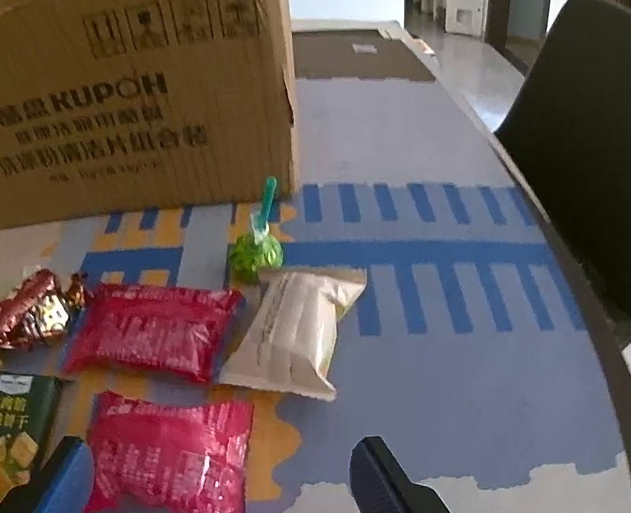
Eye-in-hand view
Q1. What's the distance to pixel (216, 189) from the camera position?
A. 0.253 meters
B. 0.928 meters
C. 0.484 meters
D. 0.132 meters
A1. A.

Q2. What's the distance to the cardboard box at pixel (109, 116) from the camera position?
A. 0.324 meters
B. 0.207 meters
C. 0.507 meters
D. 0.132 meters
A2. B.

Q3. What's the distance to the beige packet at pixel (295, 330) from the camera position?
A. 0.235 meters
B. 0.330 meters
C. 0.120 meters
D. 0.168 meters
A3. D.

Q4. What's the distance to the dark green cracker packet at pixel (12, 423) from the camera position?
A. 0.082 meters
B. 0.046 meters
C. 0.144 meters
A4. C.

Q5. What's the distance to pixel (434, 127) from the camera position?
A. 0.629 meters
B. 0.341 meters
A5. B.

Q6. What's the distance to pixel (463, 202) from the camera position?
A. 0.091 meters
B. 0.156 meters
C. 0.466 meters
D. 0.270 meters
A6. D.

